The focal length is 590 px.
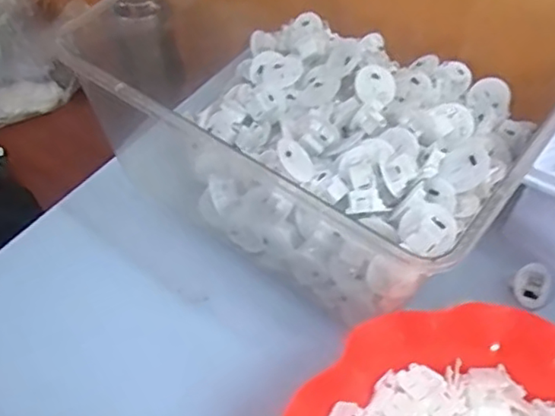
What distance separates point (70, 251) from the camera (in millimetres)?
465

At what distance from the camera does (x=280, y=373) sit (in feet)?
1.40

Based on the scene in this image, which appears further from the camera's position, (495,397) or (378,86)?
(378,86)

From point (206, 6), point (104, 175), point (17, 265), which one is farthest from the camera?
point (206, 6)

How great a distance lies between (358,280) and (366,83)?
176 mm

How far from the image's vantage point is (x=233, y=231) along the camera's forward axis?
43.8cm

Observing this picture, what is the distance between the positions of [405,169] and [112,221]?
23.8 cm

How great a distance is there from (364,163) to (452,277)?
0.17 meters

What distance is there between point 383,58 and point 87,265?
33.2cm

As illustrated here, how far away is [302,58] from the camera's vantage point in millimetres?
525

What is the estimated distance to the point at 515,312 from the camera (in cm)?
37.9

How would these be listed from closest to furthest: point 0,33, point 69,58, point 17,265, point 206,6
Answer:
point 69,58 → point 17,265 → point 206,6 → point 0,33

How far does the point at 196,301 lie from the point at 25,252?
0.14 meters

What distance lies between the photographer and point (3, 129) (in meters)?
0.79

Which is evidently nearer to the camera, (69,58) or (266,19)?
(69,58)

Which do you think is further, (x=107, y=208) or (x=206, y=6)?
(x=206, y=6)

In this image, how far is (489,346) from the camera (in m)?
0.39

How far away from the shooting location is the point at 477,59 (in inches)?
23.01

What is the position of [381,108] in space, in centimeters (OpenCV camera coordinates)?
(7.2, -6.8, 43.8)

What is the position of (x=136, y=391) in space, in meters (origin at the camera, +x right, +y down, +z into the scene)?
(-0.105, 0.136, 0.423)

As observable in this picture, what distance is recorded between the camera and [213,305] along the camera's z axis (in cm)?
44.8

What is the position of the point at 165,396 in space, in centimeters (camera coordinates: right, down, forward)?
(-8.3, 14.0, 42.2)

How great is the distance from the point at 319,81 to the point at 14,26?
1.634 feet
